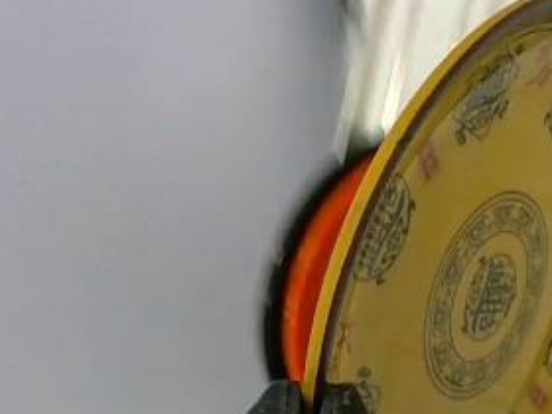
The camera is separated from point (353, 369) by 0.157 m.
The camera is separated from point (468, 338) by 0.189 m.
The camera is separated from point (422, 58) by 0.476 m.
